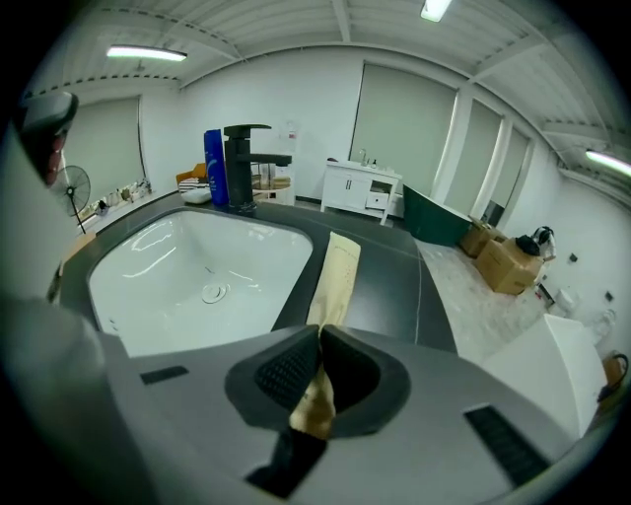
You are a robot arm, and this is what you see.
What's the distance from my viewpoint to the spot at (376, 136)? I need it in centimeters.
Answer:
201.3
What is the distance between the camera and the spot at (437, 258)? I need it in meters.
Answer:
1.745
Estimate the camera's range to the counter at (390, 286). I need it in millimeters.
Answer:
186
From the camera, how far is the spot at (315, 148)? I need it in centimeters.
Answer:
227.9
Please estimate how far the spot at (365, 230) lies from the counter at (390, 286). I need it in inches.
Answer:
6.0
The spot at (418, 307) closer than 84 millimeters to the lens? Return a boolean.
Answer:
False
